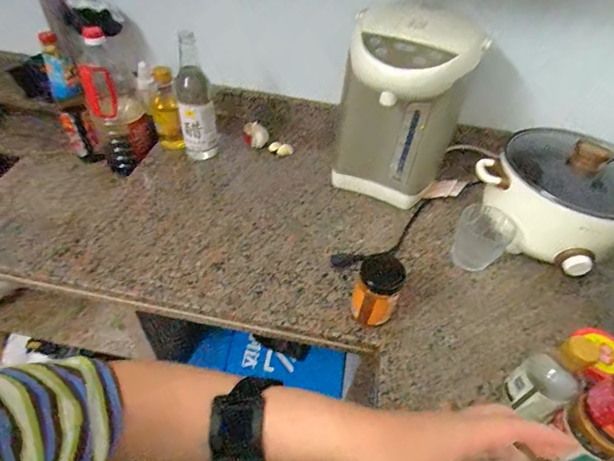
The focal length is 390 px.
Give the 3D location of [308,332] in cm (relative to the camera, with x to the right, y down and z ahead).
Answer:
(0.3, 14.4, 54.6)

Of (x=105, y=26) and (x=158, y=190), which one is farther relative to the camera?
(x=105, y=26)

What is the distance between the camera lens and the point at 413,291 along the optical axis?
0.600m

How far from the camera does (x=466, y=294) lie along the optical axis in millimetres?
602

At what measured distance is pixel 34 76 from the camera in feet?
2.560

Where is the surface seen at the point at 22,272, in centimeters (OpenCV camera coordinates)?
(-41.7, 6.2, 56.7)

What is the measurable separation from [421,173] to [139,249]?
488 mm

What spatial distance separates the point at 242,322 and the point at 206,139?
0.375 meters

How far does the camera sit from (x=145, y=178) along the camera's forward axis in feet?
2.399

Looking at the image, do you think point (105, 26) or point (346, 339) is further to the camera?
point (105, 26)

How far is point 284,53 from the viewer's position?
1061 mm

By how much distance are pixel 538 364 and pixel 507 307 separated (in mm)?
152

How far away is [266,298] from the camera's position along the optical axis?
57.5 centimetres

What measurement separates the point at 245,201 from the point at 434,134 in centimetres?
34.2

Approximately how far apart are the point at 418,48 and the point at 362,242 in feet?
1.000

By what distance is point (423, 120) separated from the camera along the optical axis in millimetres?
591

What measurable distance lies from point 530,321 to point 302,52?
889 millimetres

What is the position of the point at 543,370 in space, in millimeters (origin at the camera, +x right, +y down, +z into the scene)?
(268, 160, 440)

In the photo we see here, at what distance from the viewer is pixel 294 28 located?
3.241 feet

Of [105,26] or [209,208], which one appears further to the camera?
[105,26]

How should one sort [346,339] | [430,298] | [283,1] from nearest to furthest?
[346,339]
[430,298]
[283,1]

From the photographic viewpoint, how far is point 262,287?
588 mm

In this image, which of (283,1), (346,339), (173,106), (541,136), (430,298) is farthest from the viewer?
(283,1)
